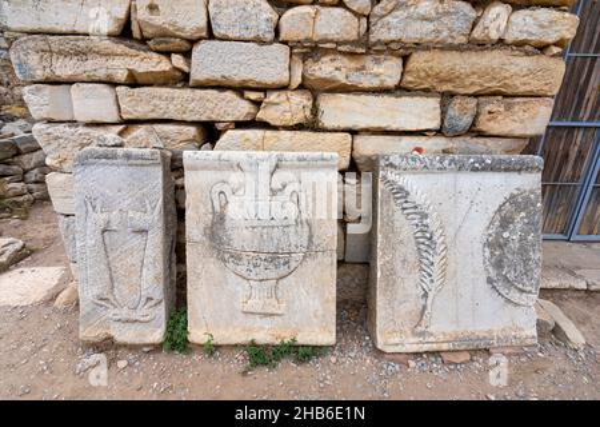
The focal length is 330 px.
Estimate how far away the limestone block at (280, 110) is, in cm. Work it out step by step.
Opposite edges: (255, 117), (312, 116)
Actual span ≈ 32.0 cm
Apparent span = √((312 − 255)² + (117 − 116)²) = 57 px
Distance = focal length × actual span / apparent span = 330 × 32.0 / 57 = 185.3 cm
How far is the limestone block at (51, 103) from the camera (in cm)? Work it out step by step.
Opposite edges: (23, 101), (72, 101)
Actual span ≈ 26.9 cm
Apparent span = 72 − 23 = 49 px
Distance = focal length × actual span / apparent span = 330 × 26.9 / 49 = 181.2 cm
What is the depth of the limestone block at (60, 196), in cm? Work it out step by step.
Opposite edges: (58, 172), (61, 214)
Actual span ≈ 25.7 cm
Apparent span = √((61 − 58)² + (214 − 172)²) = 42 px
Distance = focal length × actual span / apparent span = 330 × 25.7 / 42 = 201.9 cm
